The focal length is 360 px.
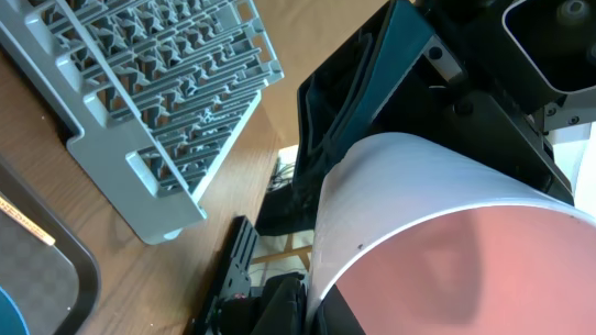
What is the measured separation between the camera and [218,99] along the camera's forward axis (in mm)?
637

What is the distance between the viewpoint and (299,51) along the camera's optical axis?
0.829 meters

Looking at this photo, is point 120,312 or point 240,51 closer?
point 120,312

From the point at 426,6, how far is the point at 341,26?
67.7 centimetres

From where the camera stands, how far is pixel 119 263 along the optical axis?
419 mm

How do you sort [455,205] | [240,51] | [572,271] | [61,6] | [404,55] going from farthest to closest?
1. [240,51]
2. [61,6]
3. [404,55]
4. [572,271]
5. [455,205]

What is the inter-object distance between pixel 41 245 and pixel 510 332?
38.9cm

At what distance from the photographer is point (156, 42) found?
0.434 meters

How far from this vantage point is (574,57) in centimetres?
12.9

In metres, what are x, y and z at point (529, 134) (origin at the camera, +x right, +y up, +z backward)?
(0.099, 0.014, -0.151)

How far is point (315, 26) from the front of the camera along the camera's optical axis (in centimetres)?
79.1

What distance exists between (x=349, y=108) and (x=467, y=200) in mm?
61

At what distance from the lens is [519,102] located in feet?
0.510

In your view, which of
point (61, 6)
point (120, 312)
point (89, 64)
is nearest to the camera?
point (61, 6)

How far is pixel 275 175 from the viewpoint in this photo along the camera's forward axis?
91.8 cm

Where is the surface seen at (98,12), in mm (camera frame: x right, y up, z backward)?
(-223, 174, -403)

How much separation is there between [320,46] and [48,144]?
23.47 inches

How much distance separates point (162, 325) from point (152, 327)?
0.017m

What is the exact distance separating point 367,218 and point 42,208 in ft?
1.239

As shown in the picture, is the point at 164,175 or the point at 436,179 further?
the point at 164,175

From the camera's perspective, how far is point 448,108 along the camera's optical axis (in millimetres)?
155

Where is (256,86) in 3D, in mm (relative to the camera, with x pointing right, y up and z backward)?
(-81, 160, -707)
